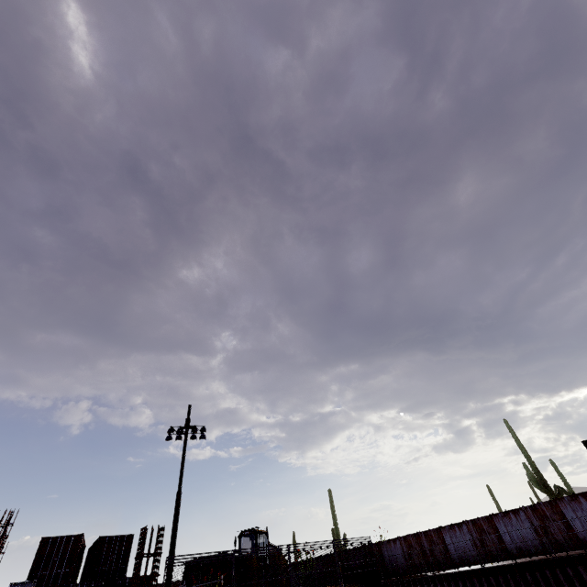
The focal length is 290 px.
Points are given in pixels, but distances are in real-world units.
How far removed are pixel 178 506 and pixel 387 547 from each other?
17.6m

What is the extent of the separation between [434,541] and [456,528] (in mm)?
2130

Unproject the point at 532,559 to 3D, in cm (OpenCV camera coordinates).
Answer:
(1427, 1586, 1753)

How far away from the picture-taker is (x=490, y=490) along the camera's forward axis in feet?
136

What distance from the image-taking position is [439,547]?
20.9 meters

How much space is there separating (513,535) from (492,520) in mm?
1160

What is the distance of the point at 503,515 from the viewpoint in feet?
61.5

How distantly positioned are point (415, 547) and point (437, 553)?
73.2 inches

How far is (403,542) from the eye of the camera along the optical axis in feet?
75.5

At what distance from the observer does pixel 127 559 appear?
2223 cm

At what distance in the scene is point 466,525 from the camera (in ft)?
65.9

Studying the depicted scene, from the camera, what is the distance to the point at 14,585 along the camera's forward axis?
16.6 m

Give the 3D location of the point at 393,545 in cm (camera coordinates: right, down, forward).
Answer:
(805, 2017, 2352)

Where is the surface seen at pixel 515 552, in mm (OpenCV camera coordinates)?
(13372, 15642, 17719)

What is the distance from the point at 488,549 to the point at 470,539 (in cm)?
107

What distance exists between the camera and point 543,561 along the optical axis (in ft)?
49.1

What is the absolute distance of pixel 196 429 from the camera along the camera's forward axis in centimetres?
2219
